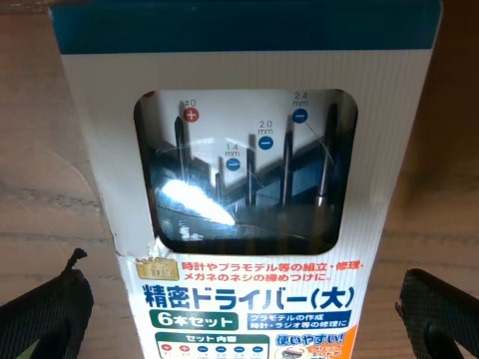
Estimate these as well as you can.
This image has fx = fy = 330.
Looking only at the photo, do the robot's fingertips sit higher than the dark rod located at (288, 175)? no
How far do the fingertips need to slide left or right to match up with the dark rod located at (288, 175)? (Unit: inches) right 0.5 in
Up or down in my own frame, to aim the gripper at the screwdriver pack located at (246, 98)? up
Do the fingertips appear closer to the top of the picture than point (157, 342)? yes
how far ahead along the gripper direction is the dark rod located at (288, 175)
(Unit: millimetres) 9 mm
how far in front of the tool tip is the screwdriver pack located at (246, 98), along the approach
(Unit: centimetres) 1.1 cm
